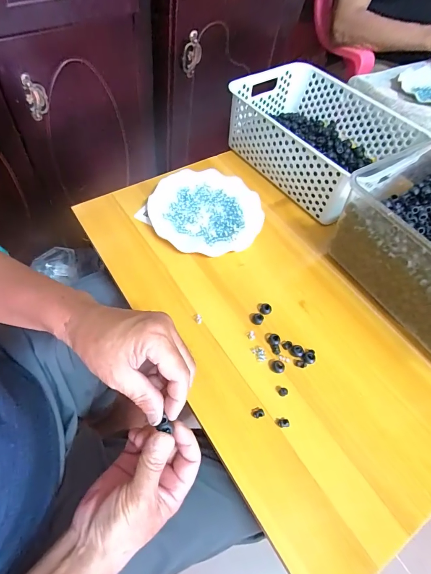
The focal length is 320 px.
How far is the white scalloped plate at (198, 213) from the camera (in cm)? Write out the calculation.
Edge pixels: (146, 213), (264, 213)
Real span ≈ 19.7 cm
Span in the image = 264 − 146 = 118 px
Depth = focal length × real span ÷ span in the image = 320 × 19.7 ÷ 118 = 53.4 cm
